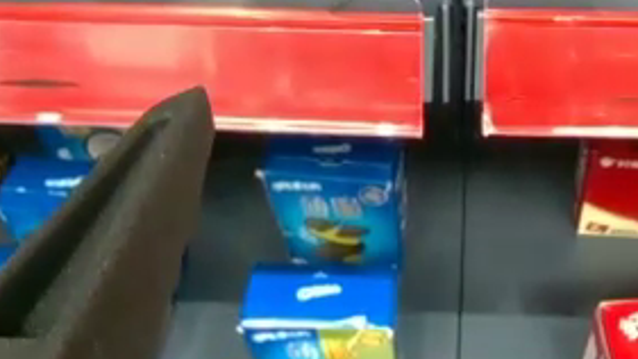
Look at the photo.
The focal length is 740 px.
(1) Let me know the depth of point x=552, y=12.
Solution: About 214 mm.
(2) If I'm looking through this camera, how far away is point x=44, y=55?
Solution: About 257 mm.
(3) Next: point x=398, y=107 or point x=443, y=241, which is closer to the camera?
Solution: Point x=398, y=107.
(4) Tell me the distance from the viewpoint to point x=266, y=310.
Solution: About 484 mm.
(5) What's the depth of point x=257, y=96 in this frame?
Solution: About 247 mm.
